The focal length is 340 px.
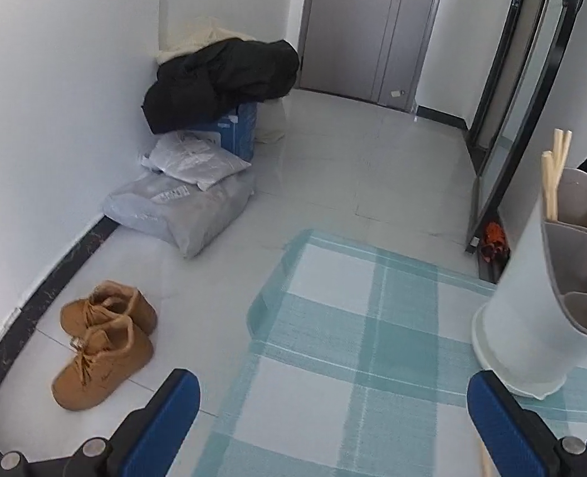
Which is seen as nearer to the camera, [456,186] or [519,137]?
[519,137]

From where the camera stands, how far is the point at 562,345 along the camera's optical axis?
18.5 centimetres

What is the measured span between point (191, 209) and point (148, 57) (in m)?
0.542

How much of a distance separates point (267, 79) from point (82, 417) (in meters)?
1.006

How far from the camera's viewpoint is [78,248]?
858 mm

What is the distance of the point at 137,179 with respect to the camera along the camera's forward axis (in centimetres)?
103.5

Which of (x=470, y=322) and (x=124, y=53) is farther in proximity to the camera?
(x=124, y=53)

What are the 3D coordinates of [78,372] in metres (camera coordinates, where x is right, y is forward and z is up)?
(-0.452, 0.566, -0.253)

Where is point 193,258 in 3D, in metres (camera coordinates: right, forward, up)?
(-0.283, 0.943, -0.052)

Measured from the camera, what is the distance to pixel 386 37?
77.92 inches

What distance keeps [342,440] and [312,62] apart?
249.5 cm

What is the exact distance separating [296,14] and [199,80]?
1.588 metres

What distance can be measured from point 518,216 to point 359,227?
554 millimetres

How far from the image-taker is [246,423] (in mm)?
214

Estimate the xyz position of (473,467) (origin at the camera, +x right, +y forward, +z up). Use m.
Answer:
(0.133, 0.189, -0.170)

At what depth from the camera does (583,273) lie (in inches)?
8.48

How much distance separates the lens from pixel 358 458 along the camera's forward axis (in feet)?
0.652

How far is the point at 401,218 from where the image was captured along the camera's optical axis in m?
1.189

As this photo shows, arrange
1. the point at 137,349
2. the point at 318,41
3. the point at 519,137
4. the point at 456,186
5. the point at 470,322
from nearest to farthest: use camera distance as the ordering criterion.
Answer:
1. the point at 470,322
2. the point at 137,349
3. the point at 519,137
4. the point at 456,186
5. the point at 318,41

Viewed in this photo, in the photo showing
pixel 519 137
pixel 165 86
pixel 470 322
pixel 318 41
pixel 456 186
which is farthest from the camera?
pixel 318 41

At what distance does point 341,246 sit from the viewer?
0.374 m

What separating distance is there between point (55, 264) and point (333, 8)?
2.193m

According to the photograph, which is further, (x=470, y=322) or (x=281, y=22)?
(x=281, y=22)
